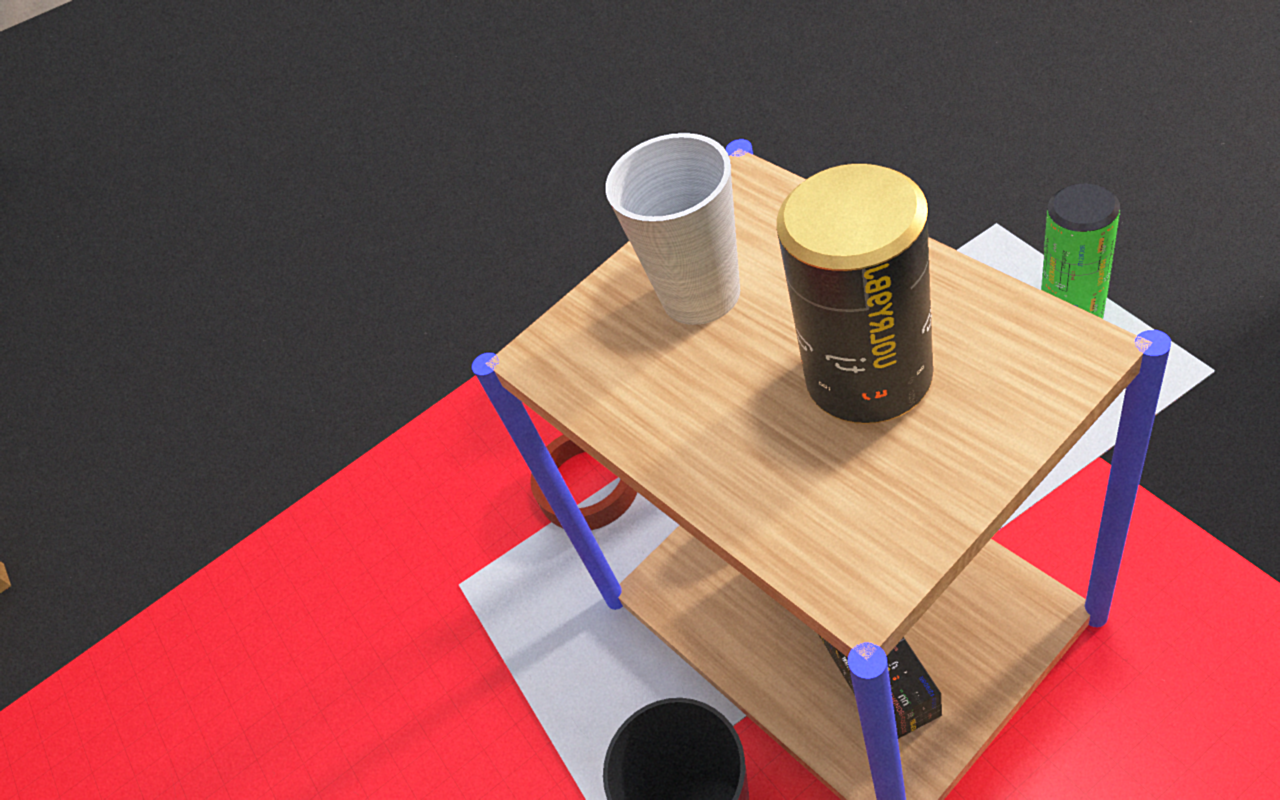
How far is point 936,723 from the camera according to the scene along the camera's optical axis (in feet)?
2.434

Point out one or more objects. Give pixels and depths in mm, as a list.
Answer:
- can (1080, 246): 841 mm

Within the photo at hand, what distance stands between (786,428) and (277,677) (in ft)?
1.867

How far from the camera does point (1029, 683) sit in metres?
0.743

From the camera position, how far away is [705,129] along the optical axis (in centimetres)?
220.2

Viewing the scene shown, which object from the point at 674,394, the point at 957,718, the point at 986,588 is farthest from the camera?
the point at 986,588

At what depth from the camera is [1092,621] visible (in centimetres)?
76.7

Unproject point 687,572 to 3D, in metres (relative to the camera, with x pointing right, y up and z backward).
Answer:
(0.038, -0.139, -0.860)

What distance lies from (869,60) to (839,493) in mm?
1881

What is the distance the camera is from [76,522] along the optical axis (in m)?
1.949

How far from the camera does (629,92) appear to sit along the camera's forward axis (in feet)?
7.679

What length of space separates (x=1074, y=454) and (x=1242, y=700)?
219 mm

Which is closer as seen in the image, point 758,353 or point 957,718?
point 758,353

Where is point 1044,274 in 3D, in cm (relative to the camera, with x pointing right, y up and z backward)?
(34.0, 10.6, -89.8)

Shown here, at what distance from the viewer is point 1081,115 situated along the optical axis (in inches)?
77.51

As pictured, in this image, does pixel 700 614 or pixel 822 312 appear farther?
pixel 700 614

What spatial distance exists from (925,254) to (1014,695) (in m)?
0.401

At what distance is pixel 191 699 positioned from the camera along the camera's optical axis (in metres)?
0.920
